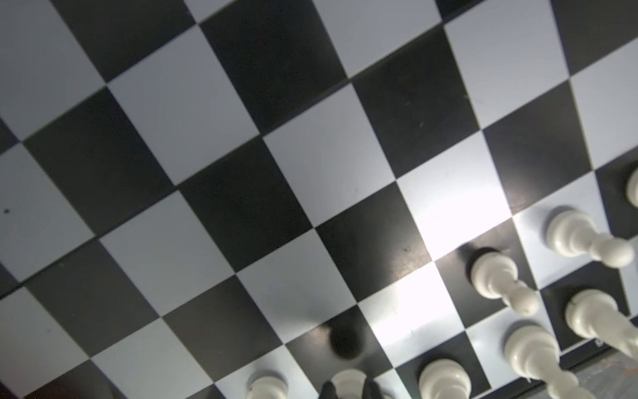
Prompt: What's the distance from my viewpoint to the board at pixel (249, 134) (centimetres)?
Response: around 10 cm

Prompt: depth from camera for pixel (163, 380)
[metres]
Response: around 0.12 m

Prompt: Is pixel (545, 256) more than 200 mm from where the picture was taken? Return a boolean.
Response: false

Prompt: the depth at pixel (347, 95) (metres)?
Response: around 0.10 m

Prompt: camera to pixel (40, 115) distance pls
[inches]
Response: around 4 in

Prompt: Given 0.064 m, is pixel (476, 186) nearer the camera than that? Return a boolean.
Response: false

